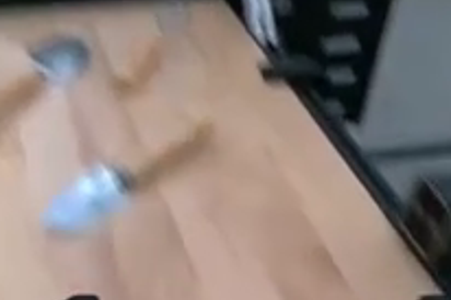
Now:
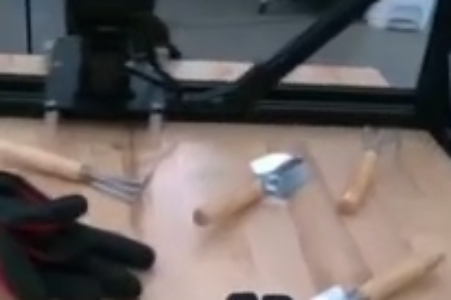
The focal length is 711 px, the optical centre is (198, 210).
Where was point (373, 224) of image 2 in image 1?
[153, 99]
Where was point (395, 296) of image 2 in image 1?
[165, 171]
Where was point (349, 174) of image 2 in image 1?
[130, 50]
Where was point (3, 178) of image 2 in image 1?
out of view
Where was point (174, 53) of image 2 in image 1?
out of view
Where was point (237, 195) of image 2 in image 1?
[8, 85]
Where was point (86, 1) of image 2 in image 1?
out of view
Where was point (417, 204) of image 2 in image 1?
[200, 74]
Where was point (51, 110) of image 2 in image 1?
out of view
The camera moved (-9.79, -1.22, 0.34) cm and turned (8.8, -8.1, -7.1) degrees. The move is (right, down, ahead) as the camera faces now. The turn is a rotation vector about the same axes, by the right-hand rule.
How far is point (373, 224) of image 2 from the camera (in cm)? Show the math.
In image 1: (153, 99)
Lens distortion: small
With the camera's turn undone = (153, 99) rotated by (-8.8, 8.1, 7.1) degrees = (261, 210)
Parallax in x = 261 - 373 = -112 px
Pixels from centre = 261 - 198 = 63 px
Depth = (focal length * move right - pixels from centre * move ahead) / parallax = (711 * (-9.79) - 63 * 0.34) / (-112) = (-6960.69 - 21.42) / (-112) = -6982.11 / (-112) = 62.3 cm
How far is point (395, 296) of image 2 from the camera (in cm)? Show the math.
In image 1: (165, 171)
Lens distortion: small
With the camera's turn undone = (165, 171) rotated by (-8.8, 8.1, 7.1) degrees = (264, 283)
Parallax in x = 264 - 395 = -131 px
Pixels from centre = 264 - 198 = 66 px
Depth = (focal length * move right - pixels from centre * move ahead) / parallax = (711 * (-9.79) - 66 * 0.34) / (-131) = (-6960.69 - 22.44) / (-131) = -6983.13 / (-131) = 53.3 cm
